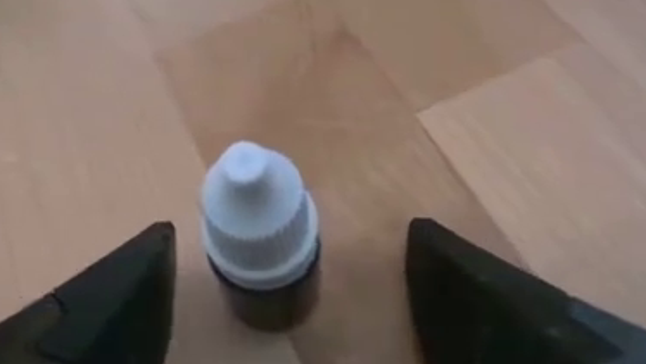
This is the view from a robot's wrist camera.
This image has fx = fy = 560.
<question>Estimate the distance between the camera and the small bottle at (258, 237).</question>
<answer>3.1 in.</answer>
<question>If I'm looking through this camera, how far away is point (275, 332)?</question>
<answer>3.8 in.</answer>
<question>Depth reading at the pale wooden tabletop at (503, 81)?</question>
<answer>4.7 in.</answer>
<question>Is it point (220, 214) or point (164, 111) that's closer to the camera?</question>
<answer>Point (220, 214).</answer>
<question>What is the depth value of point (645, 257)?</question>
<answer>4.3 in.</answer>
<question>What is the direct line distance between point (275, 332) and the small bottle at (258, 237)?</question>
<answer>1.0 in.</answer>
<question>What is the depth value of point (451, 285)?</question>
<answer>3.7 in.</answer>
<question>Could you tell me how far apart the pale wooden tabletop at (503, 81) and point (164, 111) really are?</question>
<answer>2.8 in.</answer>
